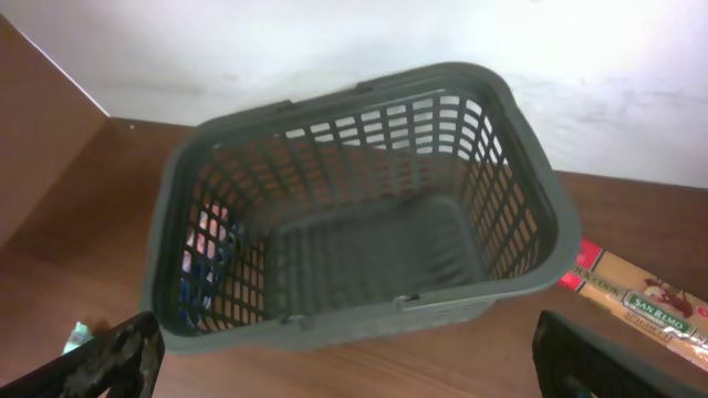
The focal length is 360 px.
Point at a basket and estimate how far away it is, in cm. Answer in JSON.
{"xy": [365, 211], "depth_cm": 65.6}
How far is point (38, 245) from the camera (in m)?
0.81
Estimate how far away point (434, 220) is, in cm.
62.5
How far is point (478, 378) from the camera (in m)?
0.51
